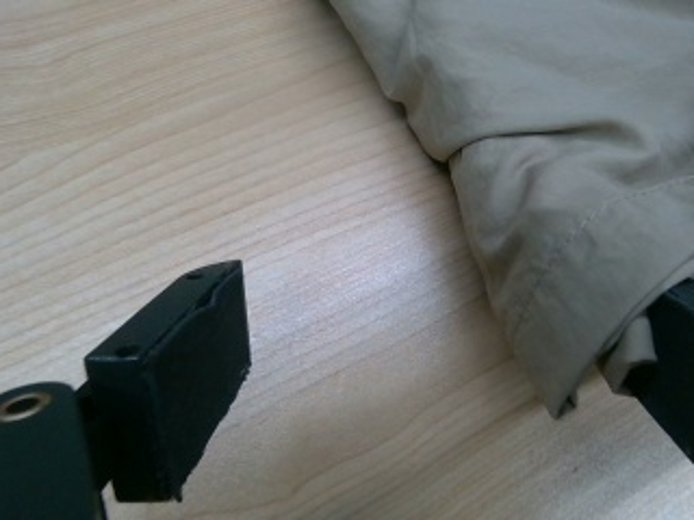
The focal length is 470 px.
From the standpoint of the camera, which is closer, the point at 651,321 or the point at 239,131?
the point at 651,321

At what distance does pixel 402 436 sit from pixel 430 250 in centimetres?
5.9

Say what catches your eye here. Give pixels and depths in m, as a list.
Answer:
- shorts (597, 131): 0.138 m

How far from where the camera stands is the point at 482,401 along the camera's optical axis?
5.05 inches

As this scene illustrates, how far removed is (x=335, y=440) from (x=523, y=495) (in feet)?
0.165

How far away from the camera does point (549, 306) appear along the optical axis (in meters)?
0.090

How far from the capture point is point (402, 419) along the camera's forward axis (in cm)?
12.7

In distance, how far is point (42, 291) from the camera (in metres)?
0.149

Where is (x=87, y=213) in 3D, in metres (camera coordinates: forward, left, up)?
(0.162, 0.085, 0.015)

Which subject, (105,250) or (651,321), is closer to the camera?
(651,321)

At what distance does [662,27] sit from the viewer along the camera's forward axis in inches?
6.52

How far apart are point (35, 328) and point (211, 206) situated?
0.202ft

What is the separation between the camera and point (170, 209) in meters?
0.162

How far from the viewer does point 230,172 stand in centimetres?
17.0

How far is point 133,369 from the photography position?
6.5 centimetres

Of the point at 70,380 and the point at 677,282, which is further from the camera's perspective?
the point at 70,380

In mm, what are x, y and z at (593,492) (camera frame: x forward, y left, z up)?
(116, -64, -60)

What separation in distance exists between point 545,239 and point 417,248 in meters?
0.062
